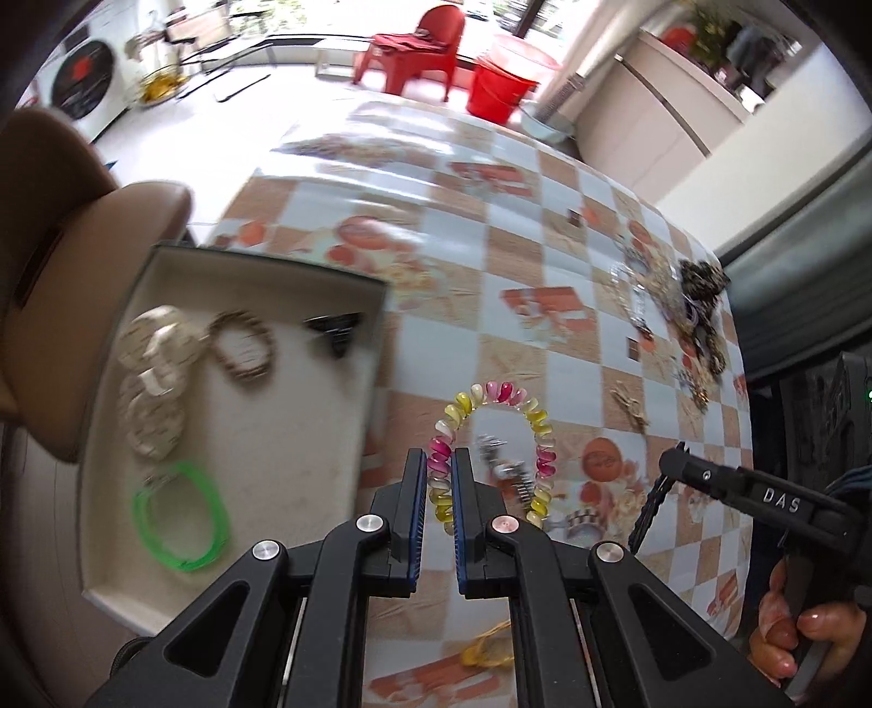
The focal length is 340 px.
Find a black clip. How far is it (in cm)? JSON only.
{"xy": [333, 328], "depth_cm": 22.6}
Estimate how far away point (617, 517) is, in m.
0.263
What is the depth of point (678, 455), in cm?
16.8
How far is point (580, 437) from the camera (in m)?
0.276
